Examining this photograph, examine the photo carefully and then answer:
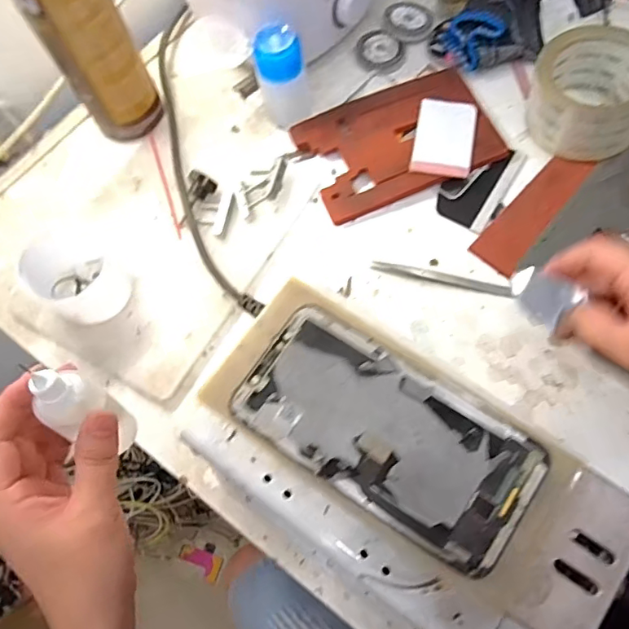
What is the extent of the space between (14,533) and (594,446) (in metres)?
0.373

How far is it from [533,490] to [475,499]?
2.6cm

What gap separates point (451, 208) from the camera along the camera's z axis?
1.495ft

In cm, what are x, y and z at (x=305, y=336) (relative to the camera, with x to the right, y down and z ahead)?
(-0.4, 1.2, 25.9)

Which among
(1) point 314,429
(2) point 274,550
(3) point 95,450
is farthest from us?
(2) point 274,550

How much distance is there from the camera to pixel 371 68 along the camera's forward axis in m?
0.526

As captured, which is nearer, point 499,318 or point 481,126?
point 499,318

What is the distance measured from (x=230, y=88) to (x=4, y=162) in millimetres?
215

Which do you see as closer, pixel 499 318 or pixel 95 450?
pixel 95 450

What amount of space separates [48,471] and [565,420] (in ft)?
1.183

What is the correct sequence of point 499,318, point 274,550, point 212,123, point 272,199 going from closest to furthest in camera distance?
point 274,550 < point 499,318 < point 272,199 < point 212,123

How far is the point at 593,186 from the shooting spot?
433 mm

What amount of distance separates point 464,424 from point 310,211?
286mm

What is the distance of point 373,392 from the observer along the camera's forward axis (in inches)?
9.55

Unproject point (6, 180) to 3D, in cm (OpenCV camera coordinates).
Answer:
(-27.5, -11.6, 51.6)

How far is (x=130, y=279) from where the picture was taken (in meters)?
0.450

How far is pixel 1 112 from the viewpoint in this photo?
1.612ft

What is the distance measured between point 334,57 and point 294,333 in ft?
1.273

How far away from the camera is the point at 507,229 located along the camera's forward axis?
1.431 feet

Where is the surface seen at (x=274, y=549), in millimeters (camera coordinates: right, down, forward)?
(-28, 169, 359)

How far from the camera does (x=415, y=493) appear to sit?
0.223 meters

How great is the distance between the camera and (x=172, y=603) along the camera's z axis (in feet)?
3.354

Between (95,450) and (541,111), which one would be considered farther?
(541,111)
